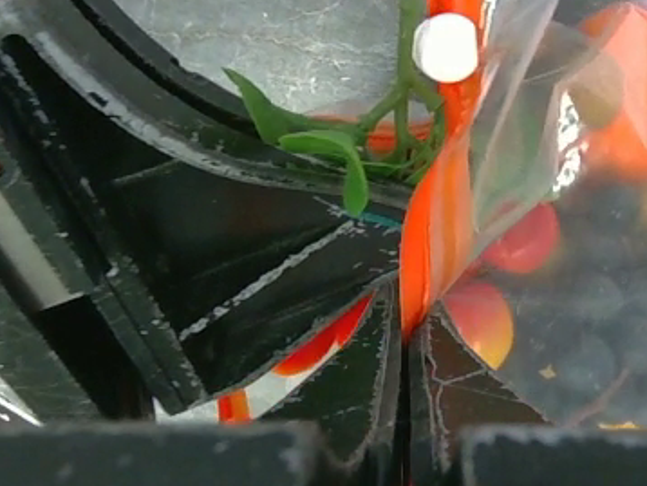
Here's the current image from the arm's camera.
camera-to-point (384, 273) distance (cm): 18
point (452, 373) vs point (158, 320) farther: point (158, 320)
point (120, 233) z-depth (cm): 13
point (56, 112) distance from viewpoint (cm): 12
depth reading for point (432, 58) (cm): 16
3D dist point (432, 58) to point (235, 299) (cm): 7
